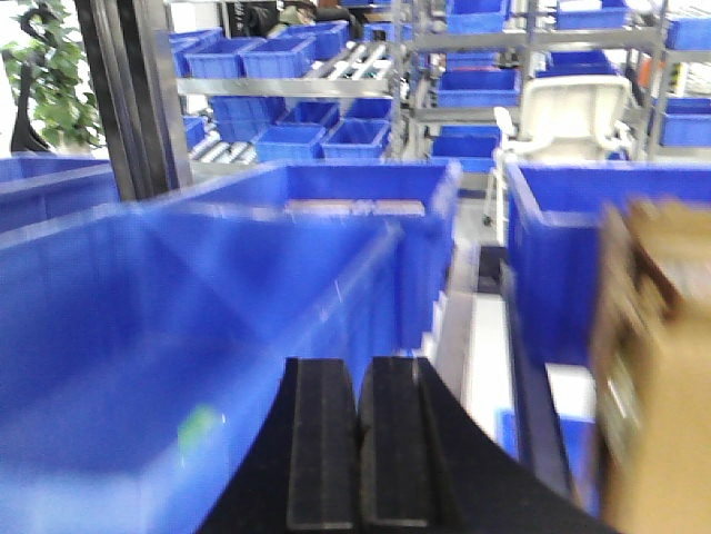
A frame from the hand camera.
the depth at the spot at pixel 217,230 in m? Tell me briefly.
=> The camera is 0.585 metres from the spot at pixel 217,230.
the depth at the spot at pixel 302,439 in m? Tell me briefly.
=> Approximately 0.089 metres.
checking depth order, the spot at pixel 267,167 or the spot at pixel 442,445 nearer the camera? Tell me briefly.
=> The spot at pixel 442,445, by the look of it.
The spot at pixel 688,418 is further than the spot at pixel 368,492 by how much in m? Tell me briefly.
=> 0.160 metres more distance.
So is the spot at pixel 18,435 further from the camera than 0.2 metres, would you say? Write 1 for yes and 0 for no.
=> 1
